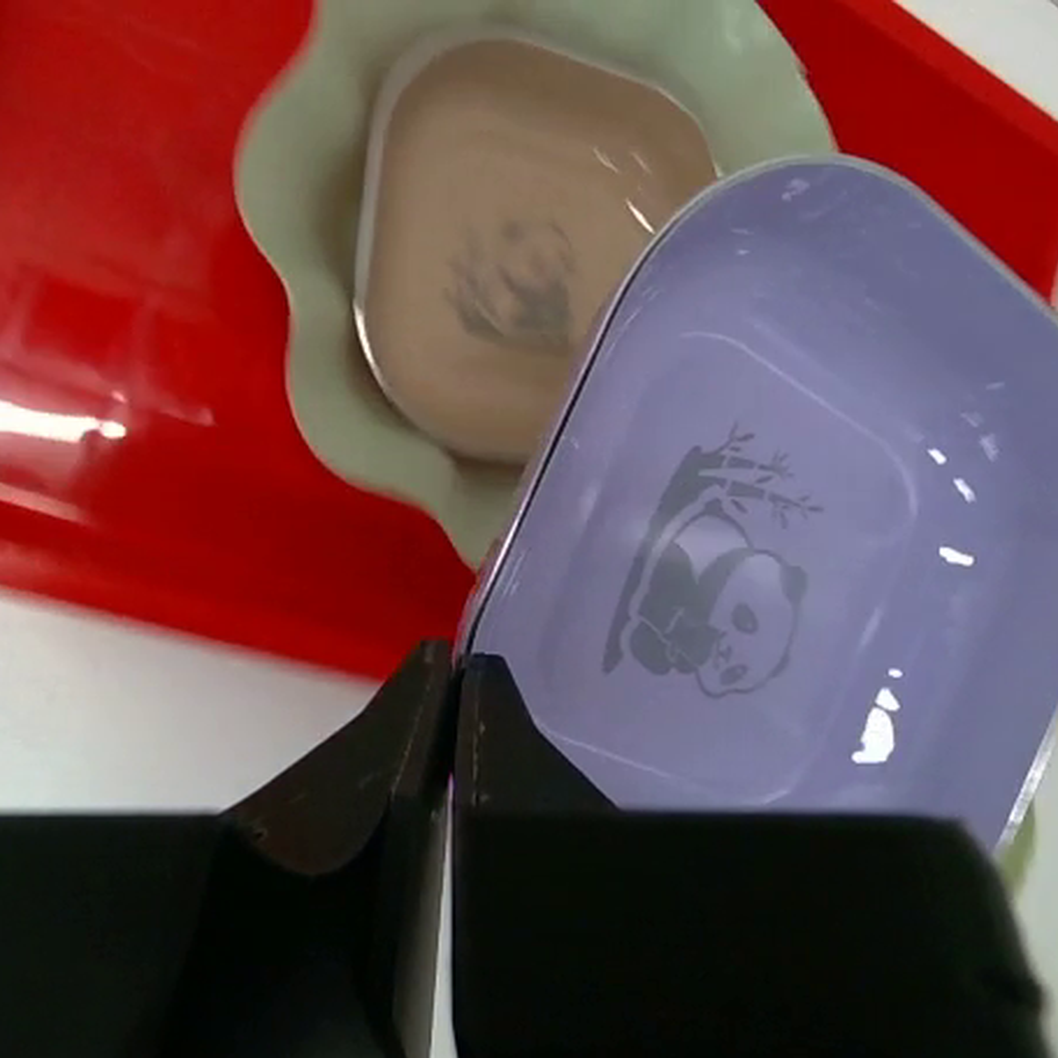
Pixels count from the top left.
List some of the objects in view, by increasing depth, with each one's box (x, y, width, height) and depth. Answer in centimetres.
- beige plastic dish: [234, 0, 599, 564]; 27.3 cm
- beige plastic dish: [355, 30, 362, 434]; 34.1 cm

